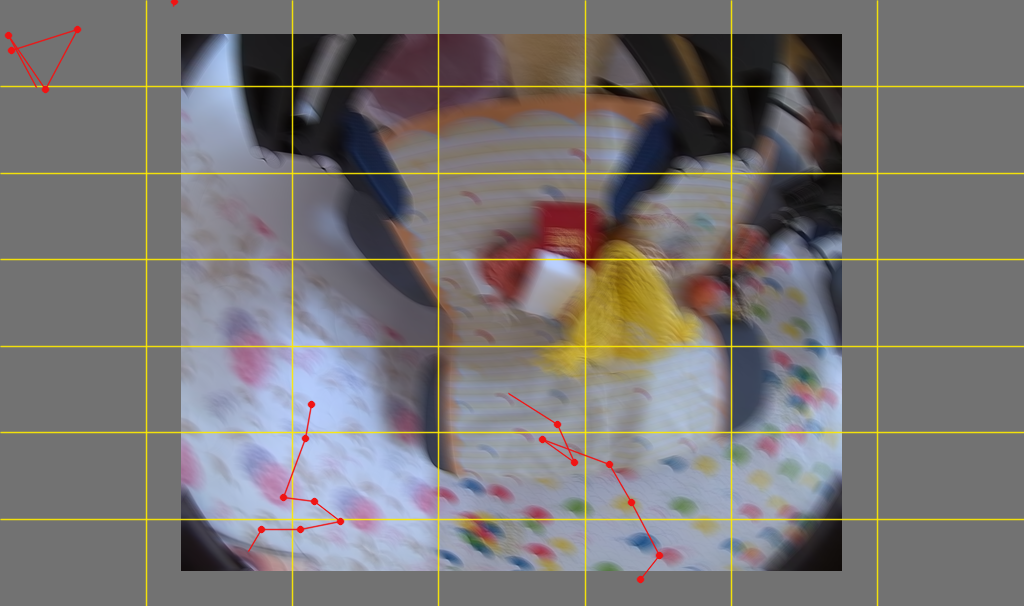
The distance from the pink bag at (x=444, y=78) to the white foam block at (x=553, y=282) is 18 inches.
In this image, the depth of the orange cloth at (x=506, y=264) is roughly 13 inches.
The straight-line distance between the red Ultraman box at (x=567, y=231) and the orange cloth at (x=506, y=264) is 4 inches.
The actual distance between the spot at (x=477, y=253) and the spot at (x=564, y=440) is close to 14 inches.
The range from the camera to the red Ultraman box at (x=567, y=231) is 12 inches.
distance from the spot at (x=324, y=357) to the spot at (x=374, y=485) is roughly 14 inches
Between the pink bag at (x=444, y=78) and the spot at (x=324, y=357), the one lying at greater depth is the spot at (x=324, y=357).
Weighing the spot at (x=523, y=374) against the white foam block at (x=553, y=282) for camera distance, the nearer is the white foam block at (x=553, y=282).
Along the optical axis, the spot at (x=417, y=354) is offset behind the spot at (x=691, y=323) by 21 inches.
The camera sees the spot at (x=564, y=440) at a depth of 16 inches.
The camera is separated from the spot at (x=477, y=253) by 15 inches.
